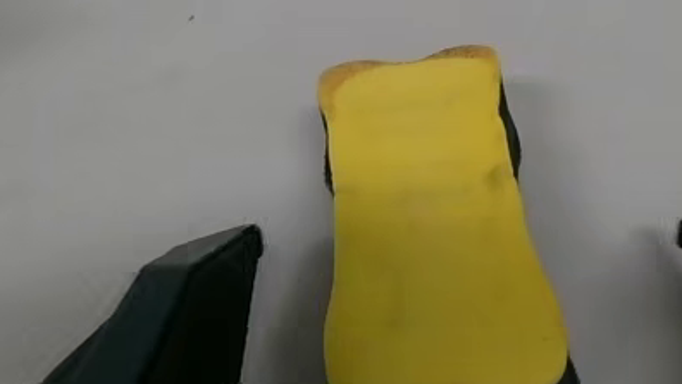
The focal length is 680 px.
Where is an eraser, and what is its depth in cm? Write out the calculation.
Pixel: (436, 250)
Edge pixels: (332, 270), (532, 244)
Apparent span = sqrt((532 - 332)**2 + (270 - 244)**2) = 202 px
Actual span ~ 2.8 cm
Distance = focal length * actual span / apparent span = 680 * 2.8 / 202 = 9.4 cm
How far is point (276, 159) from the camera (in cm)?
12.9
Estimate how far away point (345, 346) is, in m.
0.090
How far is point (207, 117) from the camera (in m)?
0.137
